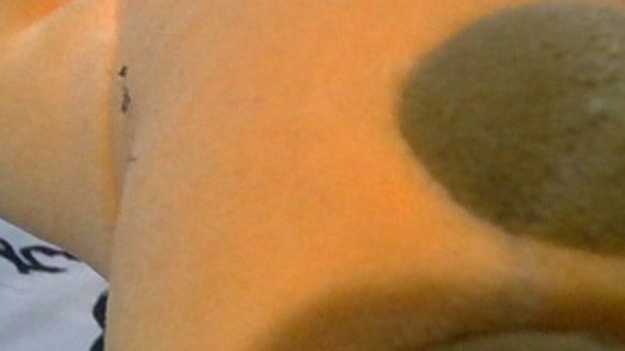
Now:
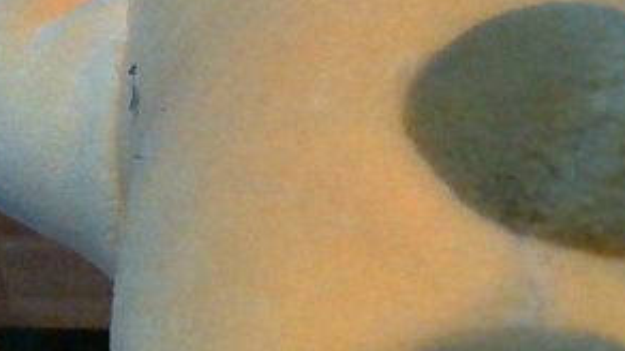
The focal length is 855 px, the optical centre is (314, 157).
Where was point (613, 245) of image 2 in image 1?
moved
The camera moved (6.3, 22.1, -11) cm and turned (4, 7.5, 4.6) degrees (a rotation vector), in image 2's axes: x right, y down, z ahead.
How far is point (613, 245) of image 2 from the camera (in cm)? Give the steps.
Same point in image 1: it moved, so can't triangulate
Depth ≈ 6.5 cm
